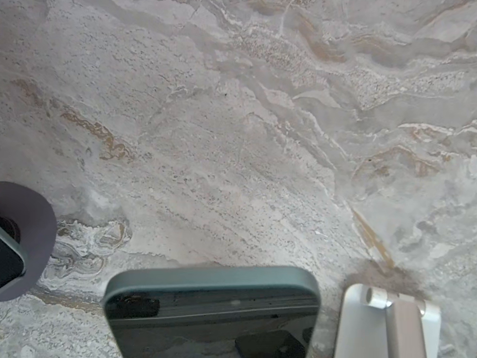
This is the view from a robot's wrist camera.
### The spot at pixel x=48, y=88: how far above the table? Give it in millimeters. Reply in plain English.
Its height is 0 mm.

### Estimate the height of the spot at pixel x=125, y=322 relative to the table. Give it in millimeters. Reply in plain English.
Its height is 135 mm.

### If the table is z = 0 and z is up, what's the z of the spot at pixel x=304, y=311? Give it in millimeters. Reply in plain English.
Its height is 134 mm.

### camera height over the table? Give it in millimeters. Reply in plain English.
It's 247 mm up.

